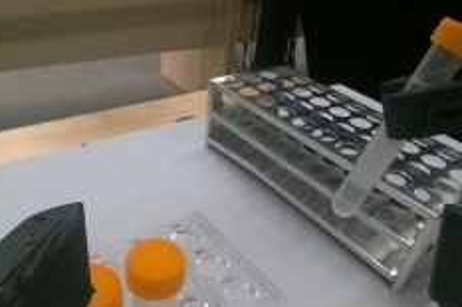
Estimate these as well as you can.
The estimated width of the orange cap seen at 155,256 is 2 cm.
